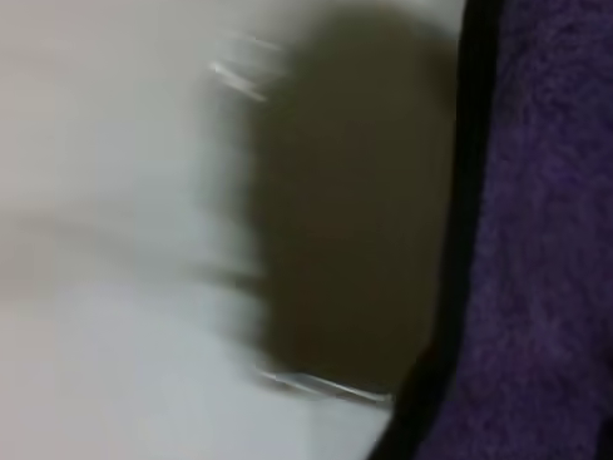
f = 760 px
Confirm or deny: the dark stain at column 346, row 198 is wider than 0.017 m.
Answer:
Yes.
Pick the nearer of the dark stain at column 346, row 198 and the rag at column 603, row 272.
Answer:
The rag.
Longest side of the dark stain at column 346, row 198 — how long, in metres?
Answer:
Roughly 0.075 m.
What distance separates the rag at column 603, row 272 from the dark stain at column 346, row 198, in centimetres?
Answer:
Roughly 5.2 cm.
